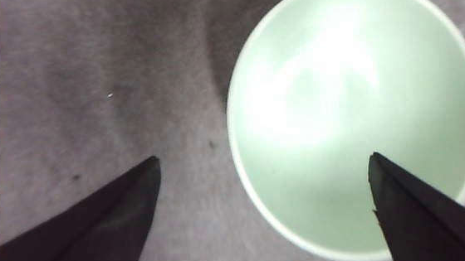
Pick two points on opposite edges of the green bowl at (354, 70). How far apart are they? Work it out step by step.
Physical size ≈ 13.9 cm
Edge pixels: (248, 193), (461, 36)
Size in pixels = sqrt((461 - 248)^2 + (193 - 36)^2) = 265 px
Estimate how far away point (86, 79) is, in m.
0.21
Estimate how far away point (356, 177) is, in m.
0.23
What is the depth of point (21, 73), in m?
0.20
